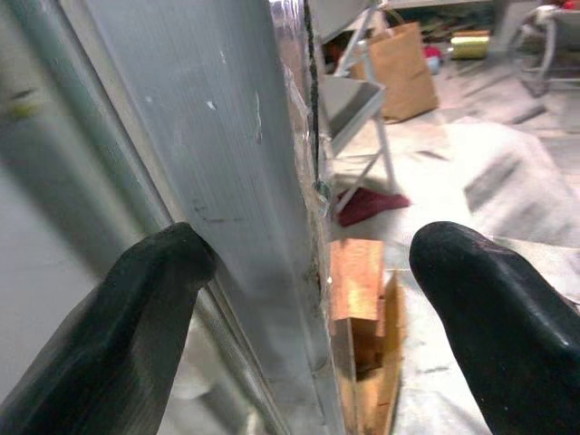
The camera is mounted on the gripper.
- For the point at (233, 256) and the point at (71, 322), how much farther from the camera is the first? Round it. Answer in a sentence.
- The depth of the point at (233, 256) minus the depth of the point at (71, 322) comes out to 3 centimeters.
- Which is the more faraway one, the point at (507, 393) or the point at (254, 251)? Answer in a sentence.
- Of the pair the point at (507, 393) and the point at (254, 251), the one farther out is the point at (254, 251).
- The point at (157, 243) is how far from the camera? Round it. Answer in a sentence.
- The camera is separated from the point at (157, 243) by 8 centimeters.
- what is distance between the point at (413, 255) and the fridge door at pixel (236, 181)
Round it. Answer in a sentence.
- Between the point at (413, 255) and the fridge door at pixel (236, 181), the distance is 5 centimeters.
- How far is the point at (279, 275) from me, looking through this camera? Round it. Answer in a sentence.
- From where the picture was taken, the point at (279, 275) is about 10 centimeters away.
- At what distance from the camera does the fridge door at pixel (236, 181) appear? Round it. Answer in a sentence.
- Relative to the camera, the fridge door at pixel (236, 181) sits at a depth of 8 centimeters.
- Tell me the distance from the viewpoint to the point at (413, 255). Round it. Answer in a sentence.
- In camera coordinates, the point at (413, 255) has a depth of 10 centimeters.
